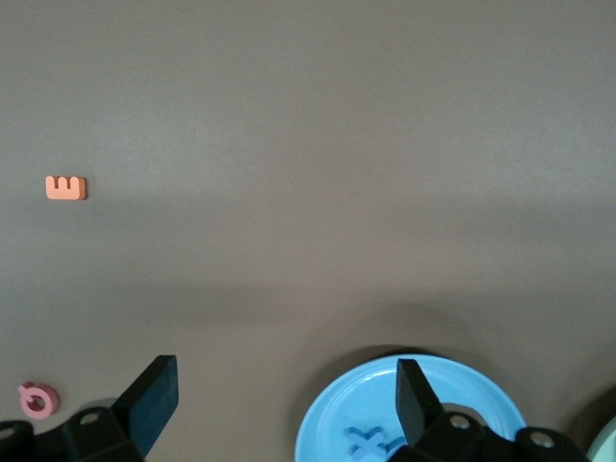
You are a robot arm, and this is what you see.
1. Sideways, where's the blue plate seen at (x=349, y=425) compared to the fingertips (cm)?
Estimate: 4.5 cm right.
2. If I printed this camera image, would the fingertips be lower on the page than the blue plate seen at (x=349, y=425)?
No.
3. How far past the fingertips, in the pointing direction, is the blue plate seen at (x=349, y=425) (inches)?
6.4 in more.
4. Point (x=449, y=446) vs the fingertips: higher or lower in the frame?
In the frame, point (x=449, y=446) appears lower than the fingertips.
